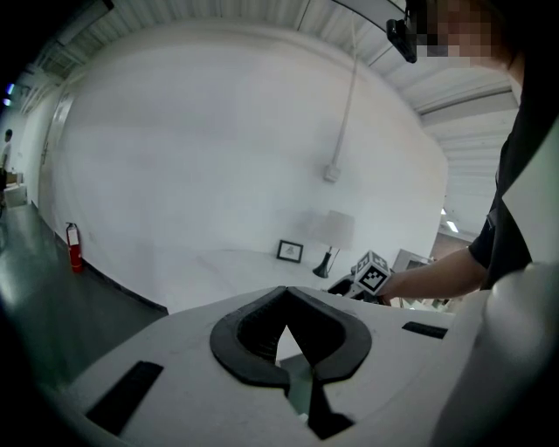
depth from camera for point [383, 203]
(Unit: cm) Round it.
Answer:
Around 89 centimeters
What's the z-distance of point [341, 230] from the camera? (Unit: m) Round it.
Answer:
Around 0.61 meters
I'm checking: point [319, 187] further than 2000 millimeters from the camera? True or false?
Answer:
False
